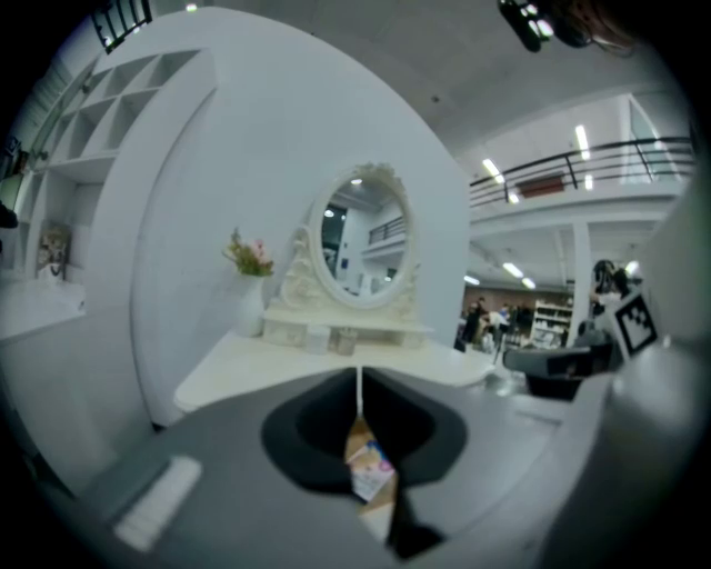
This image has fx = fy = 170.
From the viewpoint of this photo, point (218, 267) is 19.7 in away.
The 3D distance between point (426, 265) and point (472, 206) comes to 140.0 in.
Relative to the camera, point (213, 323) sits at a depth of 19.8 in.
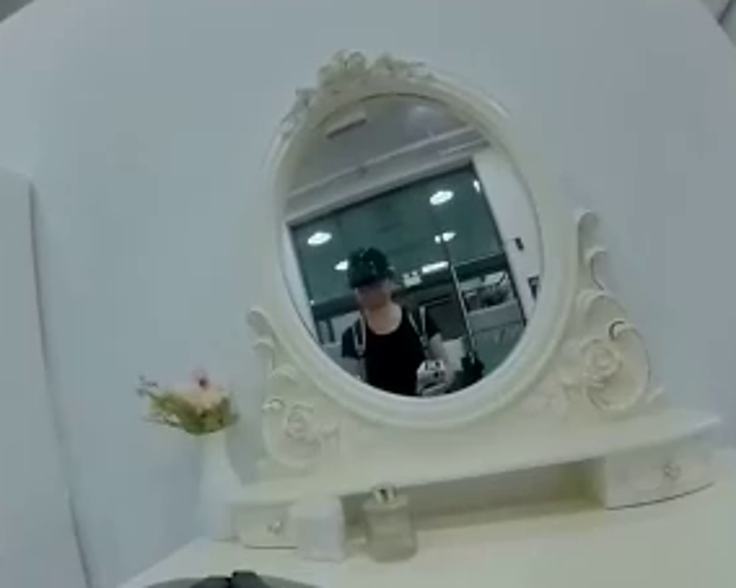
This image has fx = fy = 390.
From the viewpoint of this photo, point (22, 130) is 40.6 in away.
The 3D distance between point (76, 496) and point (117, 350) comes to 17.0 in.
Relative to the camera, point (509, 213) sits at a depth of 27.6 in.
